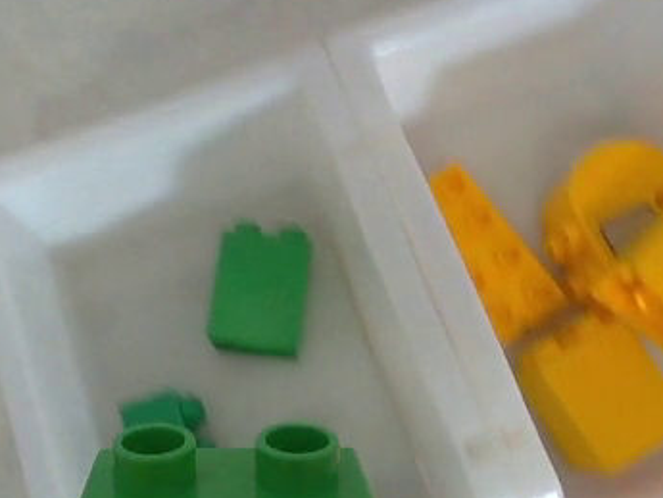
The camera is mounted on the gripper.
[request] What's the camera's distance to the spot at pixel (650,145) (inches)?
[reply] 10.6 inches
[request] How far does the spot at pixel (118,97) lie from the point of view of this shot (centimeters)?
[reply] 30.6 centimeters
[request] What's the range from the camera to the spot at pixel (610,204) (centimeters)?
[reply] 26.4 centimeters
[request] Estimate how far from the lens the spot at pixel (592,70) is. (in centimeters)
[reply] 29.4 centimeters
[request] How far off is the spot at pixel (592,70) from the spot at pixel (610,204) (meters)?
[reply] 0.059 meters
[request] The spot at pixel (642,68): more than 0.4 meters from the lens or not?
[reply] no
